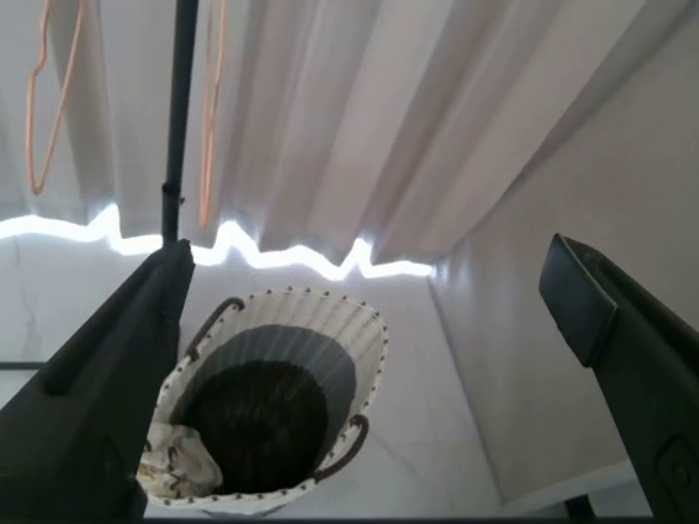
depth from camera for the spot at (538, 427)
Approx. 1.234 m.
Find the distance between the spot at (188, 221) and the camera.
Approx. 1.337 m.
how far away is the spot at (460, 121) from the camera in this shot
Approx. 1.177 m.
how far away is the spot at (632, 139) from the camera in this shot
Approx. 1.063 m.
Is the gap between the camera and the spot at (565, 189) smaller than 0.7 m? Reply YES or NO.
NO.
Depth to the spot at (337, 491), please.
Approx. 1.162 m.
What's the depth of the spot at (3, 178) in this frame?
Approx. 1.165 m.
